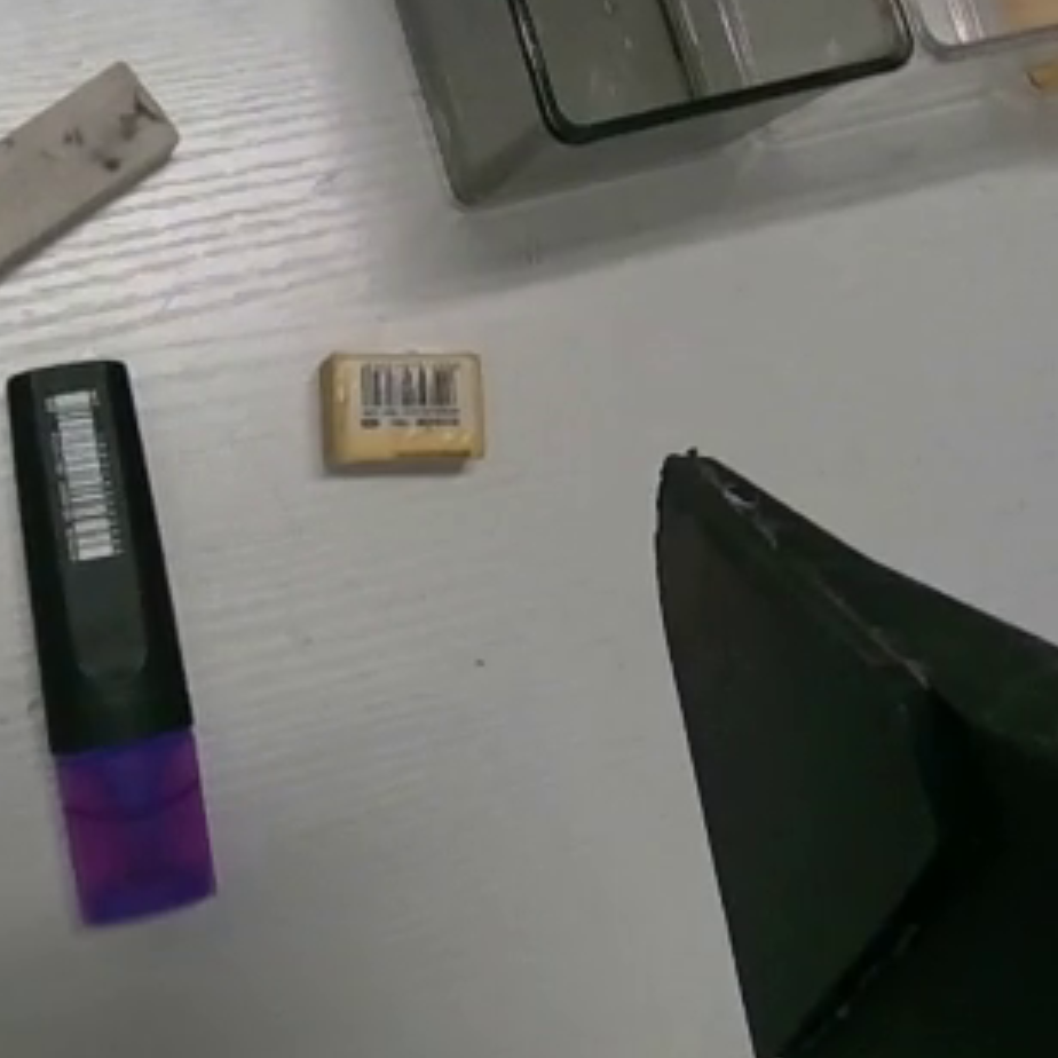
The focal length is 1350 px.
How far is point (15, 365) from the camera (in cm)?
27.2
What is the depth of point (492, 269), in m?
0.301
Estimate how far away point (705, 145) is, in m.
0.296
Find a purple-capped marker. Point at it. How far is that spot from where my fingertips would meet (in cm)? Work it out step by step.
Where the fingertips would meet: pixel (296, 484), depth ≈ 14.9 cm
Purple-capped marker: pixel (101, 592), depth ≈ 25.4 cm
Ahead = object depth - fingertip depth = 25.4 - 14.9 = 10.5 cm
Right of the fingertips ≈ -4.1 cm
Down from the fingertips ≈ 3.2 cm
Straight-line distance = sqrt(ahead^2 + right^2 + down^2) = sqrt(10.5^2 + (-4.1)^2 + 3.2^2) = 11.7 cm
